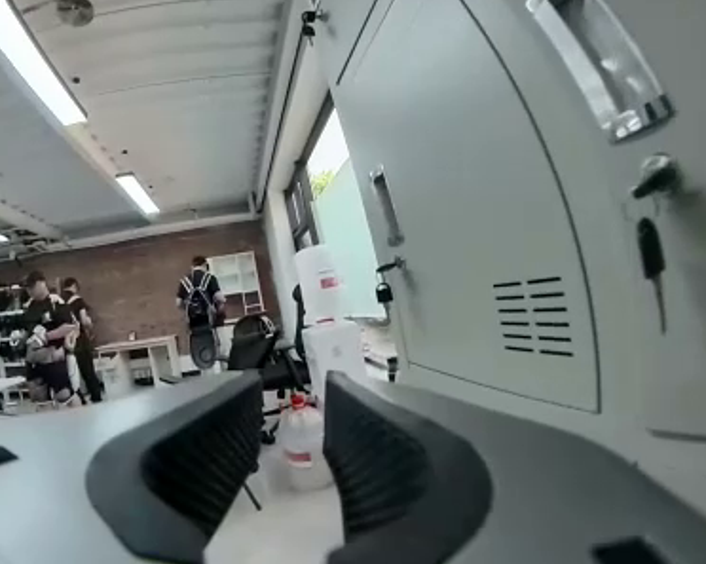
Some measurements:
- Is the point at column 268, row 95 nearer to the camera than the point at column 264, row 37, or the other way round? Answer in a sentence.
- The closer one is the point at column 264, row 37.
- Compared with the point at column 505, row 162, is the point at column 249, row 16 farther from the camera? Answer yes or no.
- yes
- What depth would a depth sensor at the camera report for the point at column 279, row 245? Roughly is fine. Tell me briefly.
- Somewhere near 3.8m.
- Relative to the point at column 519, row 285, how far back does the point at column 148, row 219 sit? Roughly is fine. Tell me briefly.
- Around 3.4m, I think.
- Length of the straight line joining the point at column 249, row 16 and the point at column 264, row 37? Roughly is fine. Tell me briefly.
- Just about 0.2m.
